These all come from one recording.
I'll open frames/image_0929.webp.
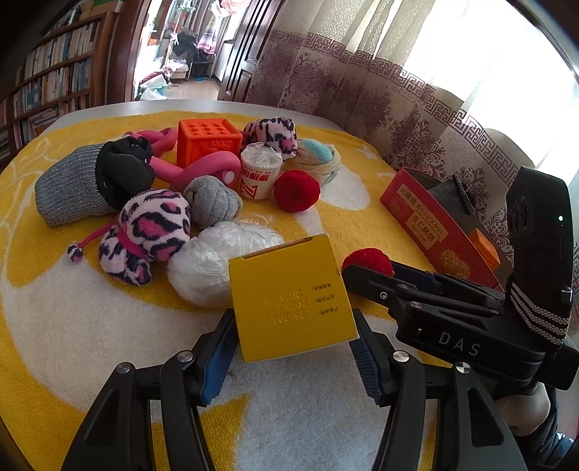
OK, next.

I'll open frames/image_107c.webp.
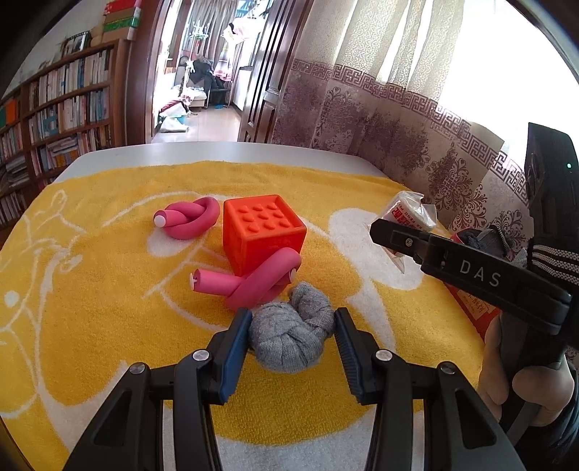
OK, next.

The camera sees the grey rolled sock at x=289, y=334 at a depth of 9.9 centimeters.
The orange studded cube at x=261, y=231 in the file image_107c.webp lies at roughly 16.1 centimeters from the camera.
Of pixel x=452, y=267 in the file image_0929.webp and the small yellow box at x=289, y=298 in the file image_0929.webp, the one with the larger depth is pixel x=452, y=267 in the file image_0929.webp.
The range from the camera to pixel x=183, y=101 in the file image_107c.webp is 220.5 centimeters.
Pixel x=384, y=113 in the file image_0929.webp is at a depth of 44.2 centimeters.
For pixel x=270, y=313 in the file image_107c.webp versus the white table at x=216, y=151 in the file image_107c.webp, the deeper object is the white table at x=216, y=151 in the file image_107c.webp.
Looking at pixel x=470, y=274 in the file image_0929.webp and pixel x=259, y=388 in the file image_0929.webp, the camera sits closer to pixel x=259, y=388 in the file image_0929.webp.
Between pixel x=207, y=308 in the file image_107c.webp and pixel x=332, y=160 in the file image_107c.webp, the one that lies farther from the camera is pixel x=332, y=160 in the file image_107c.webp.
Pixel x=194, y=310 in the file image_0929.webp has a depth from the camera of 11.9 centimeters.
